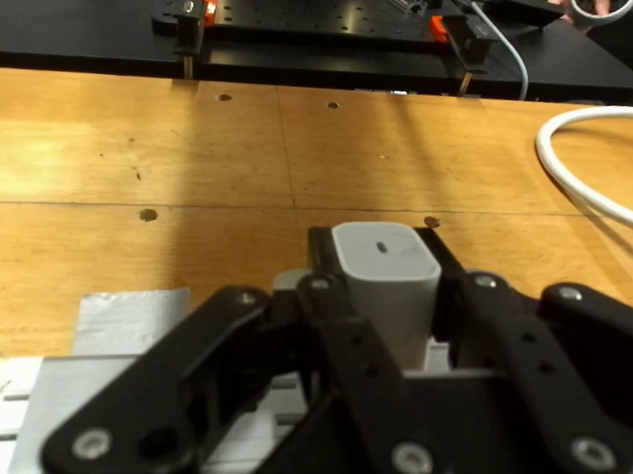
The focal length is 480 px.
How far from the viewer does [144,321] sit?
8.25 inches

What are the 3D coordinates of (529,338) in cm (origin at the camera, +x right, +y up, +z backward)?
(4.2, -2.0, -9.8)

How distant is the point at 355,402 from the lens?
76 millimetres

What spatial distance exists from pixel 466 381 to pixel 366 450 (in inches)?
1.33

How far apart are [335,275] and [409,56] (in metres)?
0.363

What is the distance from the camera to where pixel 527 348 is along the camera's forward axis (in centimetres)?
9.4

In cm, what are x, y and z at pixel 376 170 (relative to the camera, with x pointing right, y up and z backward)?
(3.9, 4.3, -31.8)

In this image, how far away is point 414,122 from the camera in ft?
1.211

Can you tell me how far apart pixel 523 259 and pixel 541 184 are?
0.273 feet

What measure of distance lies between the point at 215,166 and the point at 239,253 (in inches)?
2.92

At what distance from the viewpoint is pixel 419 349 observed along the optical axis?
5.99 inches

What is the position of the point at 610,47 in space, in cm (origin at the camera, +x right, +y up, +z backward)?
(62.8, 40.7, -106.1)

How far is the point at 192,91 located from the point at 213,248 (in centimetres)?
16.1

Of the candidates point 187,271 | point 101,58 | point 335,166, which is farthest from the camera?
point 101,58

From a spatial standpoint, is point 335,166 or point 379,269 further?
point 335,166

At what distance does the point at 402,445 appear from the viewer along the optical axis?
6.8cm

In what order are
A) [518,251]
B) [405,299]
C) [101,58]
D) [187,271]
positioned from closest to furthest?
[405,299]
[187,271]
[518,251]
[101,58]

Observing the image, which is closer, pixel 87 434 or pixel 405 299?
pixel 87 434

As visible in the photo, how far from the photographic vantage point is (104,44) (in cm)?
37.6

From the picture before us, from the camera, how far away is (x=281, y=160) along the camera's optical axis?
310 mm

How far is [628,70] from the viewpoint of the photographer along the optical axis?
0.490m

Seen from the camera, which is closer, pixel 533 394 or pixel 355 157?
pixel 533 394

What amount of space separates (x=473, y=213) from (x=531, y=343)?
0.704 ft
